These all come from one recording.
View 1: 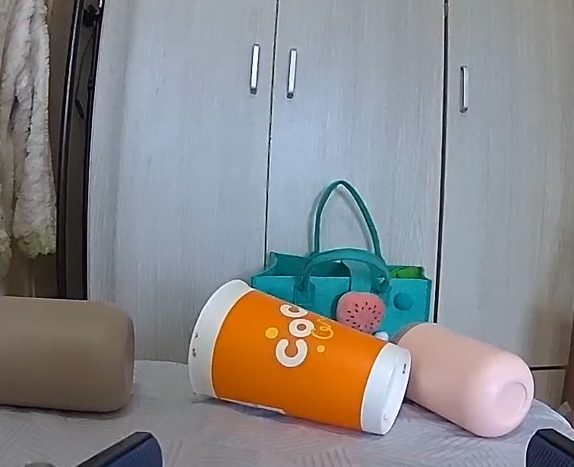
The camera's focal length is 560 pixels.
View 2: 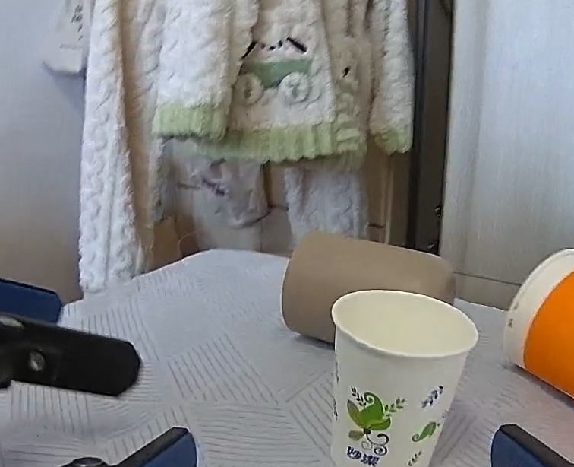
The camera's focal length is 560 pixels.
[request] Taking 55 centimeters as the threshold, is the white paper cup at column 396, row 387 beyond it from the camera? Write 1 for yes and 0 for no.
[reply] 0
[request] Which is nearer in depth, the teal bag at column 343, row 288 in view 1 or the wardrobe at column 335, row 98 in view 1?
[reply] Looks like the teal bag.
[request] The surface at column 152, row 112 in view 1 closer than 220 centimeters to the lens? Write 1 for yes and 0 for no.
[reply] 1
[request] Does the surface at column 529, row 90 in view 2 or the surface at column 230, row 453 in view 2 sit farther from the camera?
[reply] Looks like the surface at column 529, row 90 in view 2.
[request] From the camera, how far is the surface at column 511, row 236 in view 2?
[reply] Looks like 102.7 centimeters.
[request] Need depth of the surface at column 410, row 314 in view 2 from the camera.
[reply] Close to 28.4 centimeters.
